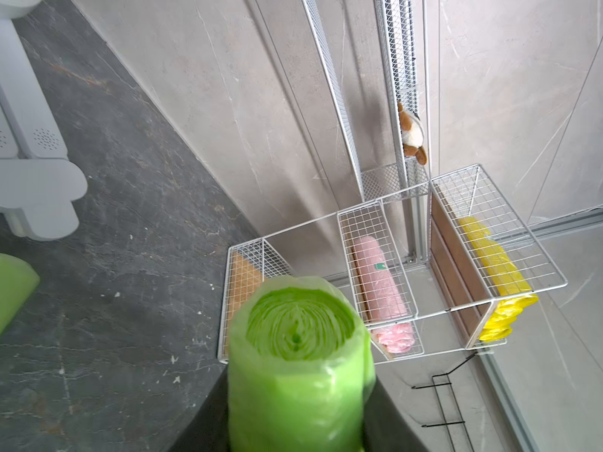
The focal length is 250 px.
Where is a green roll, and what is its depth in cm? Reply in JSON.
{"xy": [277, 349], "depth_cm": 6.5}
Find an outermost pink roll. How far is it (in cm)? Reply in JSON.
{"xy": [382, 297], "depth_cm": 36.8}
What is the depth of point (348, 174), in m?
0.61
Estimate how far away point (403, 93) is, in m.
0.45
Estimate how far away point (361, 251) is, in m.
0.42
